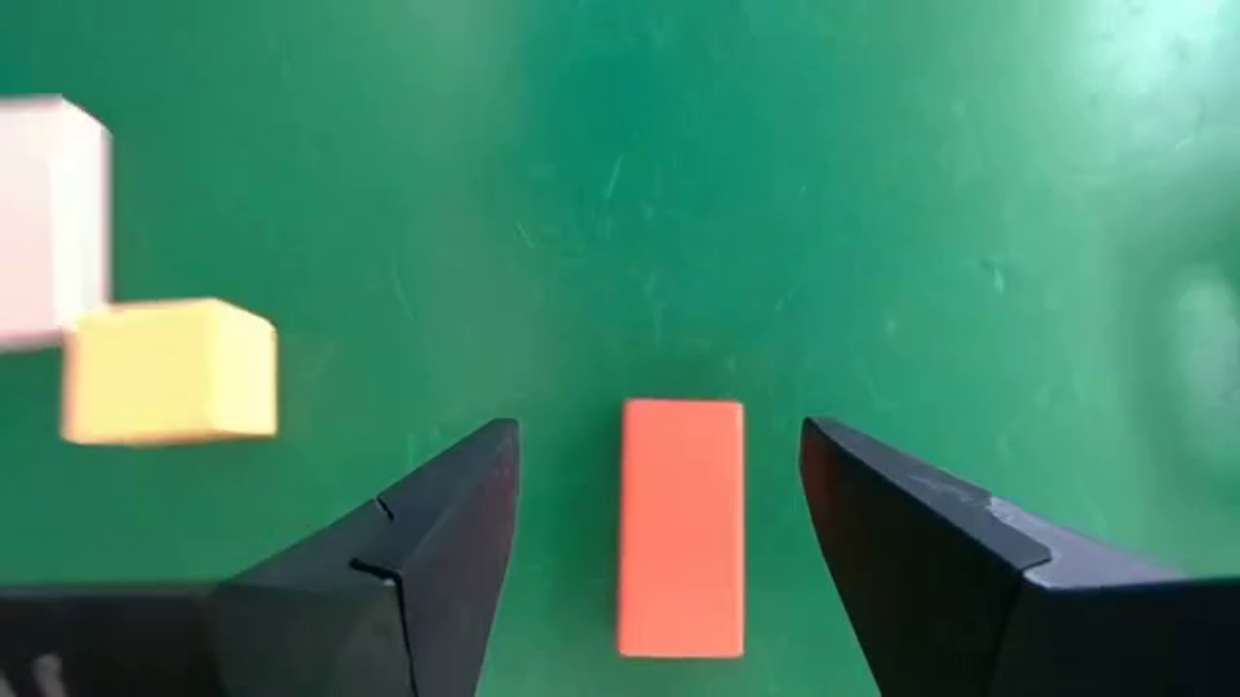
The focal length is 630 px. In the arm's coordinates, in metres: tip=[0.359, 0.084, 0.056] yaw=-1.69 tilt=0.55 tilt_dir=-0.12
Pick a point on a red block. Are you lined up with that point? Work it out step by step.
Red block: at (682, 523)
Going straight down, the gripper lands at: (659, 452)
Gap right in the picture: about 0.005 m
Gap up in the picture: about -0.017 m
Picture right, in the arm's axes = (cos(yaw), sin(yaw)) = (cos(-1.69), sin(-1.69)) = (-0.119, -0.993)
Picture up, in the arm's axes = (-sin(yaw), cos(yaw)) = (0.993, -0.119)
Move = gap right * picture right + gap up * picture up = 0.005 * (-0.119, -0.993) + (-0.017) * (0.993, -0.119) = (-0.017, -0.003) m
Target = tip + move = (0.359, 0.084) + (-0.017, -0.003) = (0.342, 0.081) m
Length of the move = sqrt((-0.017)^2 + (-0.003)^2) = 0.017 m
Lined up (within 0.02 m)? 0.017 < 0.02, so yes
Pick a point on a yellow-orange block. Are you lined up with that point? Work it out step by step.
Yellow-orange block: at (169, 372)
Going straight down, the gripper lands at: (659, 452)
Gap right in the picture: about -0.109 m
Gap up in the picture: about 0.016 m
Picture right, in the arm's axes = (cos(yaw), sin(yaw)) = (cos(-1.69), sin(-1.69)) = (-0.119, -0.993)
Picture up, in the arm's axes = (-sin(yaw), cos(yaw)) = (0.993, -0.119)
Move = gap right * picture right + gap up * picture up = -0.109 * (-0.119, -0.993) + 0.016 * (0.993, -0.119) = (0.029, 0.106) m
Target = tip + move = (0.359, 0.084) + (0.029, 0.106) = (0.388, 0.190) m
Length of the move = sqrt(0.029^2 + 0.106^2) = 0.110 m
Lined up (within 0.02 m)? 0.110 >= 0.02, so no
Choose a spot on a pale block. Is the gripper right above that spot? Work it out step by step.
Pale block: at (47, 219)
Going straight down, the gripper lands at: (659, 452)
Gap right in the picture: about -0.153 m
Gap up in the picture: about 0.055 m
Picture right, in the arm's axes = (cos(yaw), sin(yaw)) = (cos(-1.69), sin(-1.69)) = (-0.119, -0.993)
Picture up, in the arm's axes = (-sin(yaw), cos(yaw)) = (0.993, -0.119)
Move = gap right * picture right + gap up * picture up = -0.153 * (-0.119, -0.993) + 0.055 * (0.993, -0.119) = (0.073, 0.145) m
Target = tip + move = (0.359, 0.084) + (0.073, 0.145) = (0.432, 0.229) m
Length of the move = sqrt(0.073^2 + 0.145^2) = 0.162 m
Lined up (within 0.02 m)? 0.162 >= 0.02, so no
